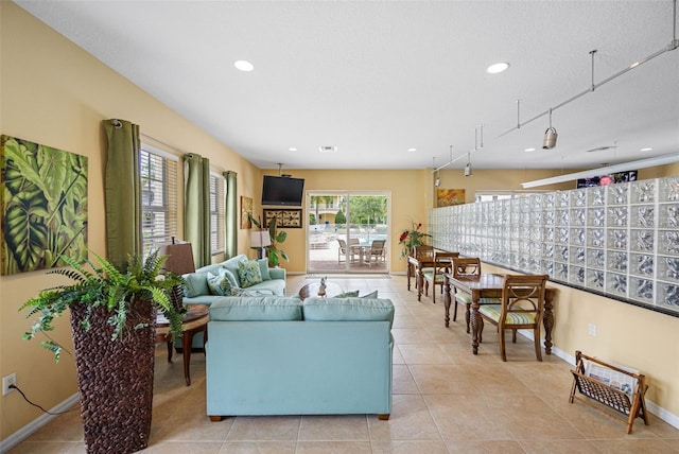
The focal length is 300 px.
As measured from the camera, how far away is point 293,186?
23.2 ft

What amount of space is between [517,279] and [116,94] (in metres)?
4.24

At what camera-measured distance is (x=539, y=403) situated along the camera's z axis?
243cm

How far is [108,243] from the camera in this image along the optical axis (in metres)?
2.70

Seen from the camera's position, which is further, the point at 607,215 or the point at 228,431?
the point at 607,215

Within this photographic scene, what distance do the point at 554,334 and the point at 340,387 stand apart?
8.57 ft

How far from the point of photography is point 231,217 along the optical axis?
564 centimetres

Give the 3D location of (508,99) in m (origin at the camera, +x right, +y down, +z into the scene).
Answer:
(1.84, -1.39, 3.30)

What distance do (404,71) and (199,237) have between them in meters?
3.31

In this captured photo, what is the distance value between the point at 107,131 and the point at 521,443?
402cm

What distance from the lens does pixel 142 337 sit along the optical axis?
1915 mm

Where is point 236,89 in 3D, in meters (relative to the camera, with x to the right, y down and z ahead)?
(-1.05, -1.40, 3.09)

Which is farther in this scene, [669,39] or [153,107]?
[153,107]

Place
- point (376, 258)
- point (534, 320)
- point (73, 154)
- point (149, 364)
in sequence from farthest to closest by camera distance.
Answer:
point (376, 258), point (534, 320), point (73, 154), point (149, 364)

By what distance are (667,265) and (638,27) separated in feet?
5.54

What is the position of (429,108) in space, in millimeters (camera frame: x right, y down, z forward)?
(1060, -1398, 3590)

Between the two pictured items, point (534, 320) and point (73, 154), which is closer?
point (73, 154)

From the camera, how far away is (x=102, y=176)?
8.86 feet

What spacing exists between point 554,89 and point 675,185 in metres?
1.45

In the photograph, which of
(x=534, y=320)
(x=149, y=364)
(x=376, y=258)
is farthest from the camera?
(x=376, y=258)

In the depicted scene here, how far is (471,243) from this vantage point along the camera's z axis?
5406 mm

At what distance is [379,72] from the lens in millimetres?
2723

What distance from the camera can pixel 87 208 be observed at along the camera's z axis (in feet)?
8.20
